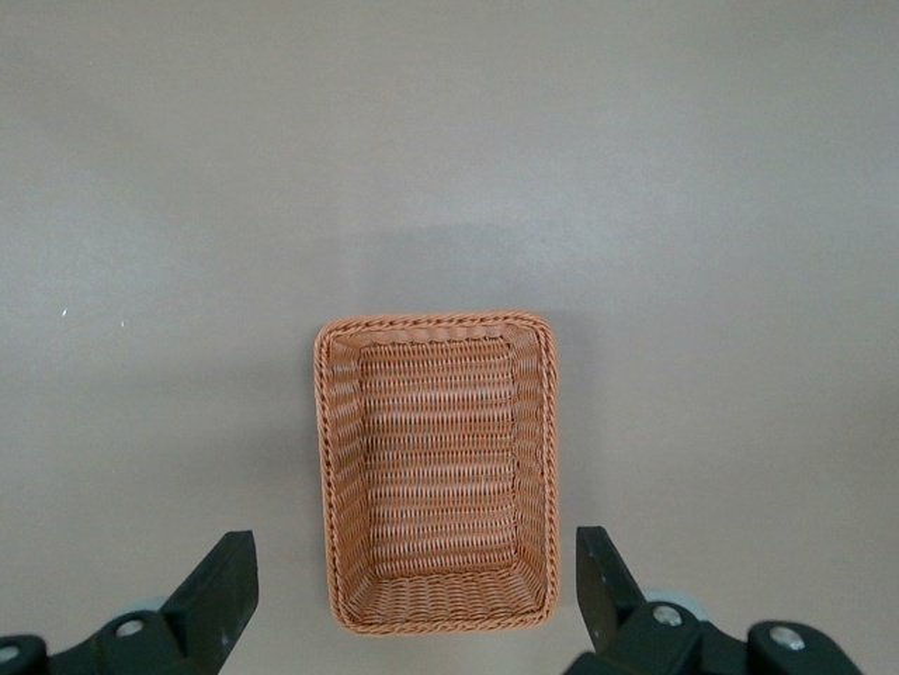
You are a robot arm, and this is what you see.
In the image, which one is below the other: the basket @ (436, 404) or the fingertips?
The fingertips
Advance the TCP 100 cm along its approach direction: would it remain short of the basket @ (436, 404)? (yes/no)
No
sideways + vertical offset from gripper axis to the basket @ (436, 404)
Left by 0.4 cm, then down by 6.2 cm
